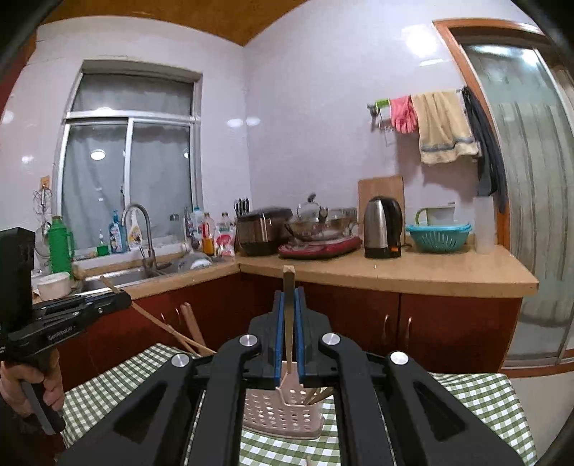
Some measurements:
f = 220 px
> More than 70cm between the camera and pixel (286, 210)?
Yes.
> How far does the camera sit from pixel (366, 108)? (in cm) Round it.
101cm.
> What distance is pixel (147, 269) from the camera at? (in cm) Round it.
104cm.
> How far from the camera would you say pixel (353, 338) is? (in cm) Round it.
65cm.
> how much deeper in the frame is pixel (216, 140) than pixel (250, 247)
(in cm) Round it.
41cm.
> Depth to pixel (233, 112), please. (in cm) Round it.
161cm.
